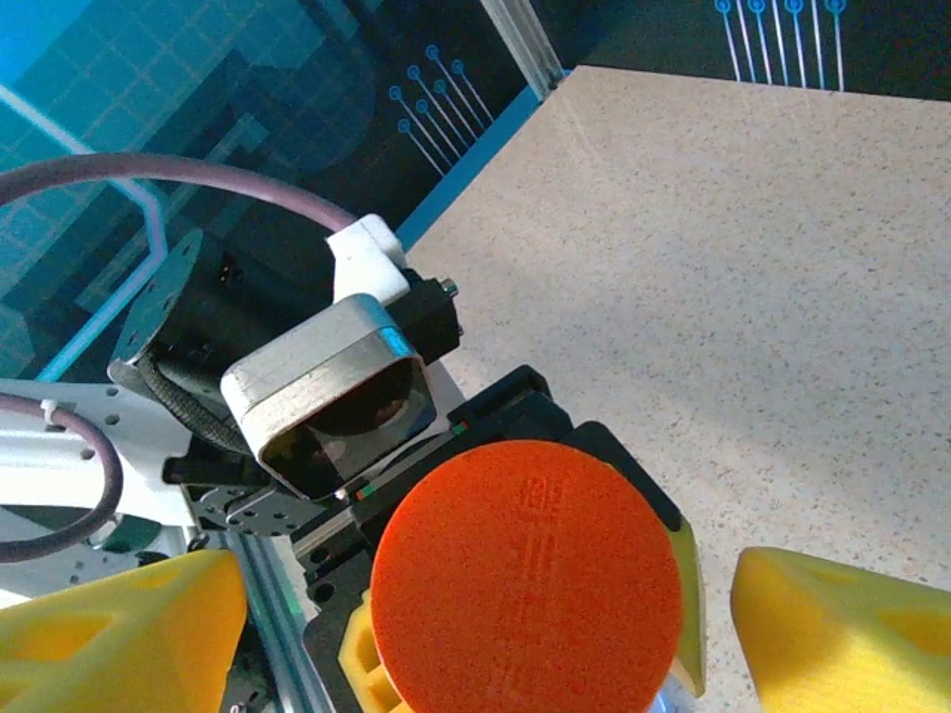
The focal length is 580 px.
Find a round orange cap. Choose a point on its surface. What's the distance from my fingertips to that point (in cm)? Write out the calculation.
Where the fingertips would meet: pixel (486, 578), depth ≈ 9.3 cm
Round orange cap: pixel (528, 587), depth ≈ 8.6 cm
Ahead = object depth - fingertip depth = 8.6 - 9.3 = -0.7 cm
Right of the fingertips ≈ 0.6 cm
Down from the fingertips ≈ -0.1 cm
Straight-line distance = √(ahead² + right² + down²) = √((-0.7)² + 0.6² + (-0.1)²) = 0.9 cm
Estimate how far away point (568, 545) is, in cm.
8.9
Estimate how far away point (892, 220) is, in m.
0.443
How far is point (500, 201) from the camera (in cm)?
73.3
